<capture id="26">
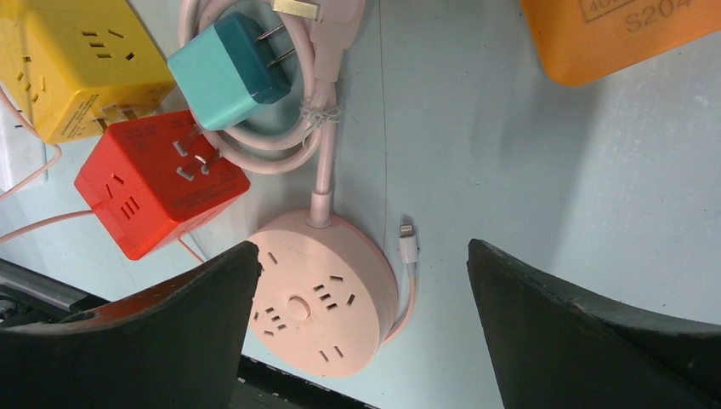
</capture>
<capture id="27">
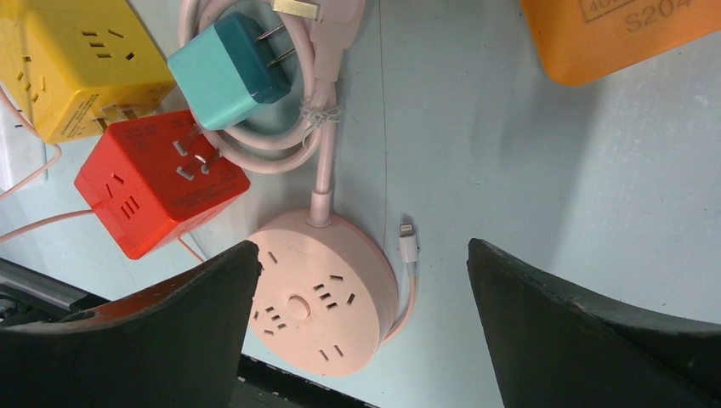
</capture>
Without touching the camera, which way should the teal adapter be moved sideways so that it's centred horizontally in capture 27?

Right

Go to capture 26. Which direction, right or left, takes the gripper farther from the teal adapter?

Right

